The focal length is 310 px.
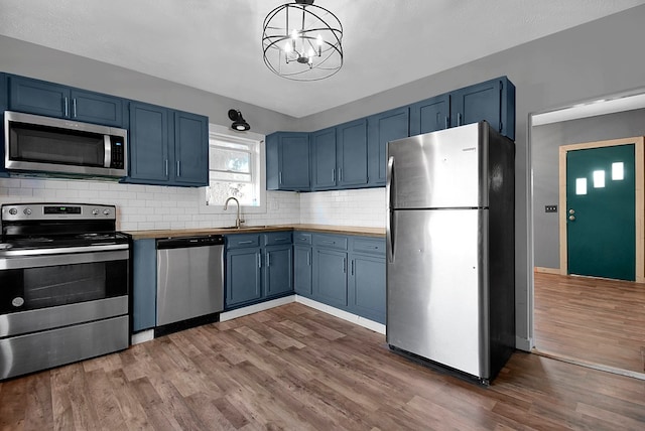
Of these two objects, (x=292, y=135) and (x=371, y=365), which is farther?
(x=292, y=135)

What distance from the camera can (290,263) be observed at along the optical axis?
13.2 ft

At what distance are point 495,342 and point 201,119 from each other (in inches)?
138

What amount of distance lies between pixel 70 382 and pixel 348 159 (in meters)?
3.23

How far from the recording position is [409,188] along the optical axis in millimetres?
2449

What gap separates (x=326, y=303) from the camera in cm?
366

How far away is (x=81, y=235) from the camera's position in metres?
2.86

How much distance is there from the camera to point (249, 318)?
11.5ft

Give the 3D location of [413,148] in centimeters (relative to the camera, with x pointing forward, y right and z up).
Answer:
(242, 71, 52)

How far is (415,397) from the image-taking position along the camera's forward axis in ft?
6.55

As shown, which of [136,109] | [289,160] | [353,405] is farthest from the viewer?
[289,160]

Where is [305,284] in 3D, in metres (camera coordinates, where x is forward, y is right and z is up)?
(3.90, -0.21, -0.87)

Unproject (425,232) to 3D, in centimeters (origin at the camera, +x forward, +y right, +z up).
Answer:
(235, 78, -13)

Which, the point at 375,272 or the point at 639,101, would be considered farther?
the point at 639,101

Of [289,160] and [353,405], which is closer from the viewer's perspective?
[353,405]

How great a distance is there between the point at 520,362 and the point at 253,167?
3688 mm

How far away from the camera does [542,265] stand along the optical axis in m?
5.58

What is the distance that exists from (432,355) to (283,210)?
9.65ft

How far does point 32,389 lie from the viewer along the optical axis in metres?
2.09

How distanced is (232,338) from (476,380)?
2.07 m

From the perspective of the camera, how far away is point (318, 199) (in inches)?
181

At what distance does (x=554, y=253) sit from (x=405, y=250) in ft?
14.9

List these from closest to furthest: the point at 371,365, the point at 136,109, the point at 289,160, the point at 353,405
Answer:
1. the point at 353,405
2. the point at 371,365
3. the point at 136,109
4. the point at 289,160
